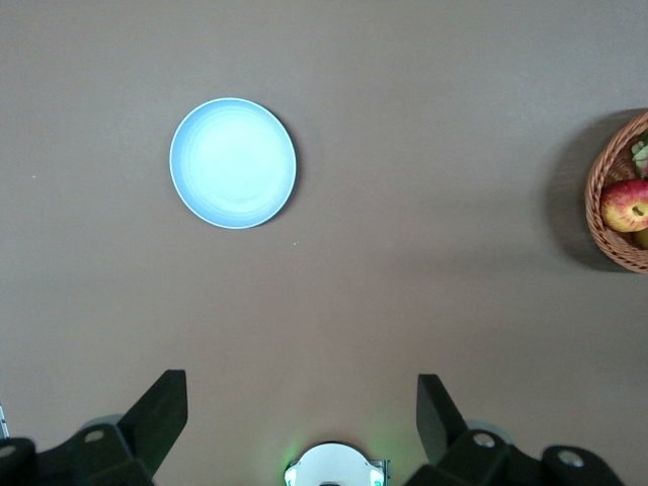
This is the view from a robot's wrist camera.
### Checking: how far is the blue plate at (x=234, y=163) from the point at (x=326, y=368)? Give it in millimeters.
389 millimeters

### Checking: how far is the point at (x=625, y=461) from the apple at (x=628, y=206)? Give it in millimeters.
494 millimeters

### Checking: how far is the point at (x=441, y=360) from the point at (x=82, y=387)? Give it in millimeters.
681 millimeters

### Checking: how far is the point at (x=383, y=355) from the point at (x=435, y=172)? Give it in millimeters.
327 millimeters

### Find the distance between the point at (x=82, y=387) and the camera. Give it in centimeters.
Looks like 75.1 centimeters.

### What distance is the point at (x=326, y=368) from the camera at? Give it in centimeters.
Approximately 70.6 centimeters.

